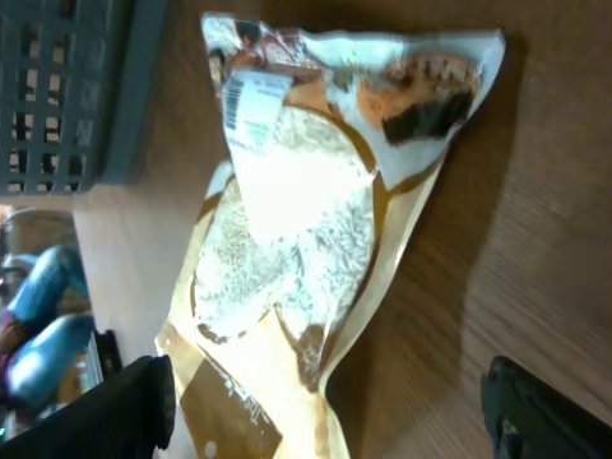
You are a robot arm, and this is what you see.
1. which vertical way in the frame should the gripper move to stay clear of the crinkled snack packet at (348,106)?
down
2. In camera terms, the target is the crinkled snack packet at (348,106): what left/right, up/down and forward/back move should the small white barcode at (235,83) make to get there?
right by 2.0 inches, down by 1.0 inches, back by 1.9 inches
